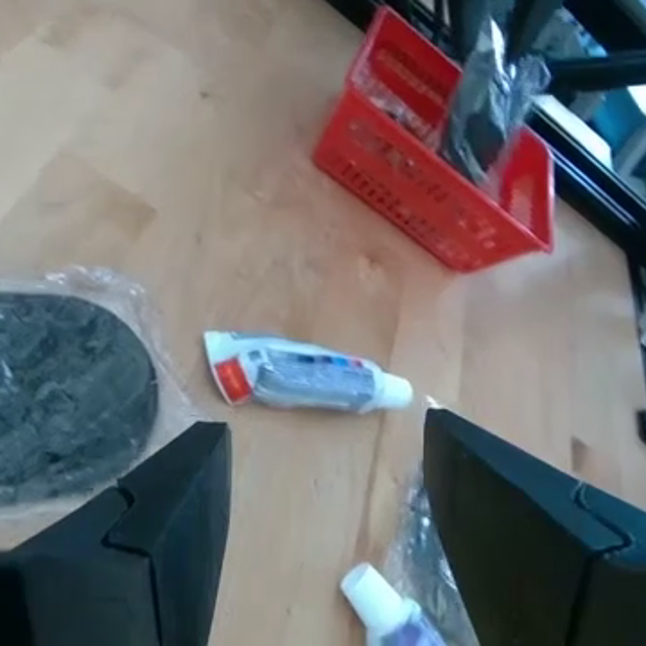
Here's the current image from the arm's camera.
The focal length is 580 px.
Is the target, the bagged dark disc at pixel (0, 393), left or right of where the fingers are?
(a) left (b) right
a
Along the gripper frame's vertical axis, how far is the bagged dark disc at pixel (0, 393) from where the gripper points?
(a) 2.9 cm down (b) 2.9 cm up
a
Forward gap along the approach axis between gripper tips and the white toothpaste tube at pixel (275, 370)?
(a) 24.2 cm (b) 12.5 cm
b
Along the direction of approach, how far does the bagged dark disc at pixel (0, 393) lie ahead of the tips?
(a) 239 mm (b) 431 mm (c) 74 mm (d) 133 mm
c
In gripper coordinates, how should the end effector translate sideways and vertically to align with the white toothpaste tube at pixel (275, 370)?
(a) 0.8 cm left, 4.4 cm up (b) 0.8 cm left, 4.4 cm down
b
